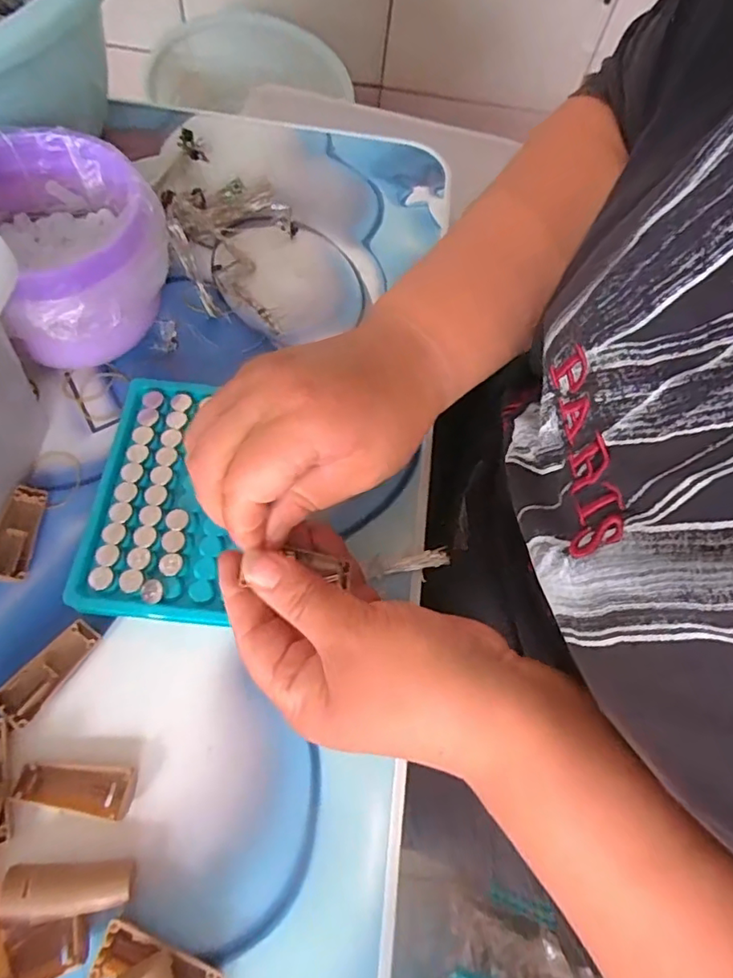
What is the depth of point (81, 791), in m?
0.242
